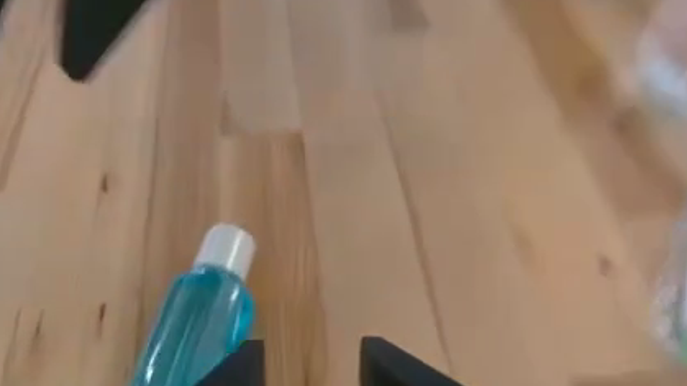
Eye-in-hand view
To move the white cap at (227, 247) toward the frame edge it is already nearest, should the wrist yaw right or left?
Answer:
right
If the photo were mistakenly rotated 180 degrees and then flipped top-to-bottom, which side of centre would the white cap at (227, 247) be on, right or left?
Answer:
right
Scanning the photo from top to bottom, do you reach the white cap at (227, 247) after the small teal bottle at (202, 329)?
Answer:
no
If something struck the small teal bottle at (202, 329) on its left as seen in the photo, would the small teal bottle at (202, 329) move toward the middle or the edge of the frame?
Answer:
the middle
